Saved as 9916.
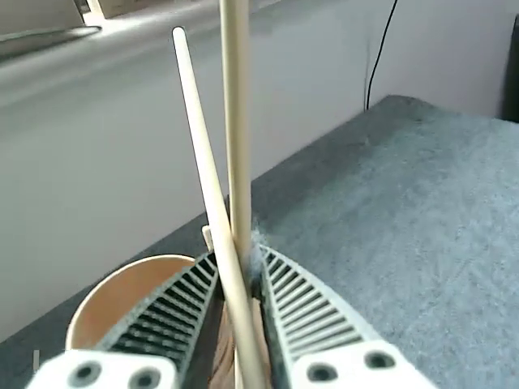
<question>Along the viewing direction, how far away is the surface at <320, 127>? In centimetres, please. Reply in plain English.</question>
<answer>Looks like 62.5 cm.</answer>
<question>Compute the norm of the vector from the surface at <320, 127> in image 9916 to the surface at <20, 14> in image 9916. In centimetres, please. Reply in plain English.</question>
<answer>The distance is about 44.1 cm.</answer>
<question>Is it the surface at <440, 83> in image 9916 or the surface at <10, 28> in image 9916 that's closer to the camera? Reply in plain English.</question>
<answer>The surface at <10, 28> in image 9916 is nearer.</answer>
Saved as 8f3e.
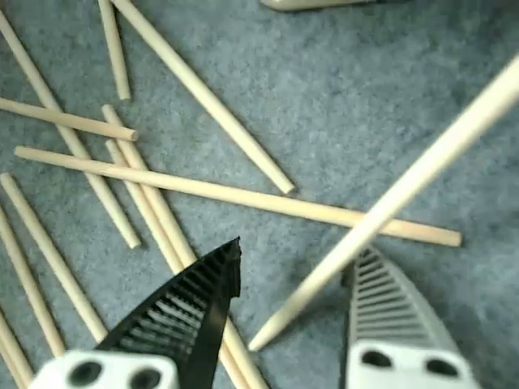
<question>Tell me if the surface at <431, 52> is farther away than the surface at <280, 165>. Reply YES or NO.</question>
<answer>NO</answer>
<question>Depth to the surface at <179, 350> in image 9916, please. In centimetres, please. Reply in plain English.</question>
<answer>I'd say 8.4 cm.</answer>
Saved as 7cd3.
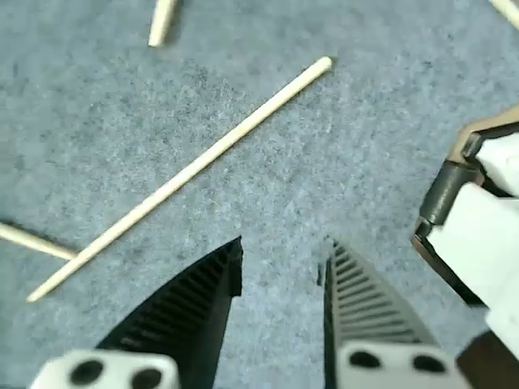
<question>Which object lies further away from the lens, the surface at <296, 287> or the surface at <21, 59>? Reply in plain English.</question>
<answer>The farther one is the surface at <296, 287>.</answer>
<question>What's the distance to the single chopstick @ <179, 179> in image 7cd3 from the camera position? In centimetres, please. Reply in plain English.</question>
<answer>The camera is 18.0 cm from the single chopstick @ <179, 179> in image 7cd3.</answer>
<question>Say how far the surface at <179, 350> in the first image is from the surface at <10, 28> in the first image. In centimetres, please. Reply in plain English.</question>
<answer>Straight line: 34.8 cm.</answer>
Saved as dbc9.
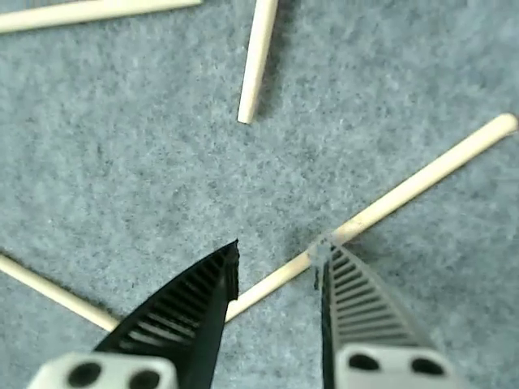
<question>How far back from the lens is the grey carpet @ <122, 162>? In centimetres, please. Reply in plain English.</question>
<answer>That's 13.9 cm.</answer>
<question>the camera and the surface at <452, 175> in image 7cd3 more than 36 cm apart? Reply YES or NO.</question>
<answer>NO</answer>
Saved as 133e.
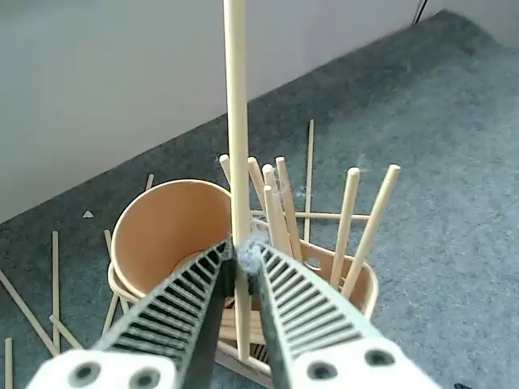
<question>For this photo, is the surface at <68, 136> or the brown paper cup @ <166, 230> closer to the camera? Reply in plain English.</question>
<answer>the brown paper cup @ <166, 230></answer>
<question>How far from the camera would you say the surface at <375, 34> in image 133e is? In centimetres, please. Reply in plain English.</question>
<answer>Close to 57.6 cm.</answer>
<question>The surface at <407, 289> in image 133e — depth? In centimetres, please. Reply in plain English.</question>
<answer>Close to 36.0 cm.</answer>
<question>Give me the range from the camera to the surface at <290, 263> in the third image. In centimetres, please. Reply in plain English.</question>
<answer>The depth is 20.8 cm.</answer>
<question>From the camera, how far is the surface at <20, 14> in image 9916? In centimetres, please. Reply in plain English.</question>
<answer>The surface at <20, 14> in image 9916 sits about 31.2 cm away.</answer>
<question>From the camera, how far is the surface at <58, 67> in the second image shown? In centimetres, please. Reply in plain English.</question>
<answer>The camera is 17.0 cm from the surface at <58, 67> in the second image shown.</answer>
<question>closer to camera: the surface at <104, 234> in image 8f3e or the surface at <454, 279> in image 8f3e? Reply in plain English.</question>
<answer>Pretty sure it's the surface at <454, 279> in image 8f3e.</answer>
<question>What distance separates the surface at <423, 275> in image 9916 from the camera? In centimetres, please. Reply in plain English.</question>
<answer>Maybe 37.4 cm.</answer>
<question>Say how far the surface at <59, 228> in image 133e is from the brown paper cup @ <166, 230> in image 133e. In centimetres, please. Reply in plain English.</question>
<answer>Looks like 24.5 cm.</answer>
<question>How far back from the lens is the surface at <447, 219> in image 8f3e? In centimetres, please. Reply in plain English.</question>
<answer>10.7 cm or so.</answer>
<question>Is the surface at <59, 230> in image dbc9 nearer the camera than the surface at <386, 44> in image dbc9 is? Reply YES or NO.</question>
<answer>NO</answer>
